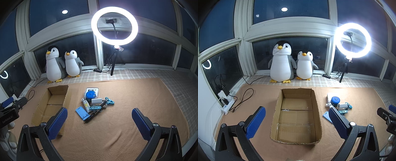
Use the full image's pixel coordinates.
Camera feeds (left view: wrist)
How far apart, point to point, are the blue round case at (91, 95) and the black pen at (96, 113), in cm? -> About 9.3 cm.
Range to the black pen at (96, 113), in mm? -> Approximately 328 mm.
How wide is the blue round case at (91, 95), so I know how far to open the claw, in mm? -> The blue round case at (91, 95): about 51 mm.
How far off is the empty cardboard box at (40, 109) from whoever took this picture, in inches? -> Approximately 12.5 in.
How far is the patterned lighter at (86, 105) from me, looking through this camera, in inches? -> I'd estimate 13.7 in.
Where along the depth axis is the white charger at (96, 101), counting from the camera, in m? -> Approximately 0.333 m.
